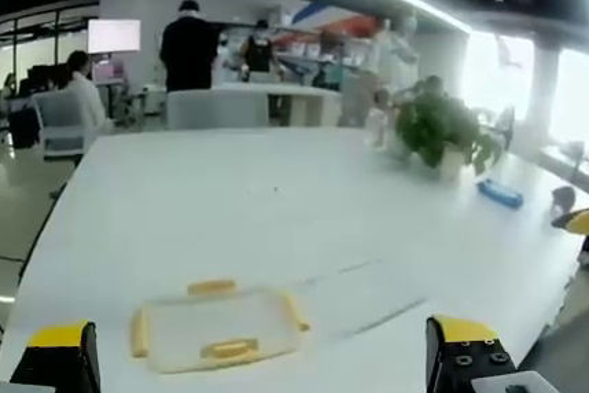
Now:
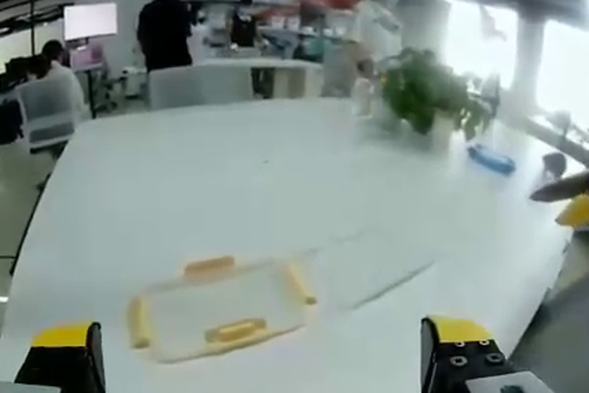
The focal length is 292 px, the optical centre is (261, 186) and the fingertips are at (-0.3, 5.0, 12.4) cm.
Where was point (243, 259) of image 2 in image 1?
[244, 283]
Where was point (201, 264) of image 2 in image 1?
[203, 284]
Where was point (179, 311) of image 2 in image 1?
[178, 325]
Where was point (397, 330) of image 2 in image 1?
[390, 359]
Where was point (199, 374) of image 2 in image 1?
[195, 387]
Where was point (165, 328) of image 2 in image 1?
[163, 340]
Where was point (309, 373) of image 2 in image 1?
out of view
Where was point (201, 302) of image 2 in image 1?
[199, 320]
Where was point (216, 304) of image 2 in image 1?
[214, 322]
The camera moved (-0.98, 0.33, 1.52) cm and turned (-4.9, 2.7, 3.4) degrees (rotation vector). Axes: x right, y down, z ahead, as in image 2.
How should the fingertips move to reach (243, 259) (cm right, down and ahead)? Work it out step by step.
Same point in image 1: (244, 283)
Lens distortion: small
Without the rotation = (244, 283) rotated by (4.9, -2.7, -3.4) degrees = (236, 257)
Parallax in x = 236 - 243 = -7 px, too small to triangulate
Estimated depth: about 37.9 cm
Right of the camera = (x - centre x) * depth / focal length = (243 - 261) * 37.9 / 292 = -2.3 cm
Down from the camera = (y - centre y) * depth / focal length = (259 - 186) * 37.9 / 292 = 9.5 cm
Offset = (right, down, depth) - fingertips = (-2.3, 9.5, 37.9) - (-0.3, 5.0, 12.4) = (-2.0, 4.5, 25.5) cm
Between the fingers? no
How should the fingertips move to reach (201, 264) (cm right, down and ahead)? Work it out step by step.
Same point in image 1: (203, 284)
Lens distortion: small
Without the rotation = (203, 284) rotated by (4.9, -2.7, -3.4) degrees = (195, 261)
Parallax in x = 195 - 201 = -6 px, too small to triangulate
Estimated depth: about 32.6 cm
Right of the camera: about -7.0 cm
Down from the camera: about 9.0 cm
Offset = (right, down, depth) - fingertips = (-7.0, 9.0, 32.6) - (-0.3, 5.0, 12.4) = (-6.7, 4.0, 20.2) cm
Between the fingers? no
